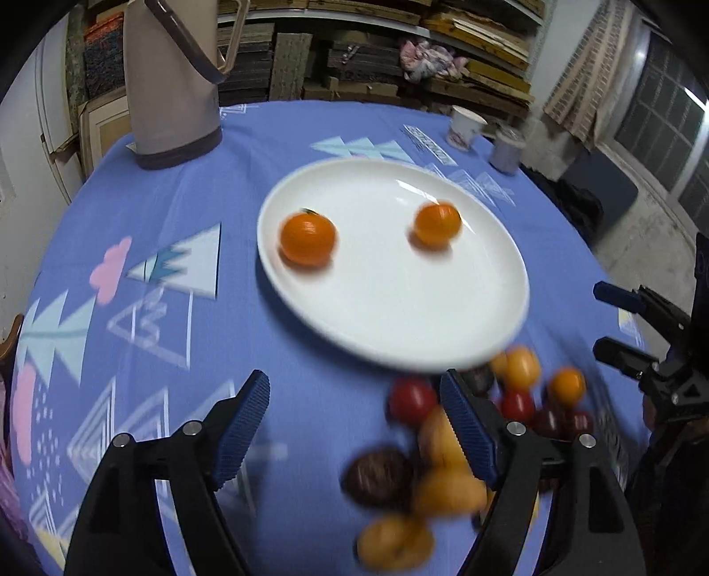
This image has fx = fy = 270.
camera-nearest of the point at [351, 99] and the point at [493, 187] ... point at [493, 187]
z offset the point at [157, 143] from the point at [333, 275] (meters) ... 0.046
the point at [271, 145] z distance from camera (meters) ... 0.355
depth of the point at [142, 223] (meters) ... 0.234
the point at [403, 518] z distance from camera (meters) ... 0.122
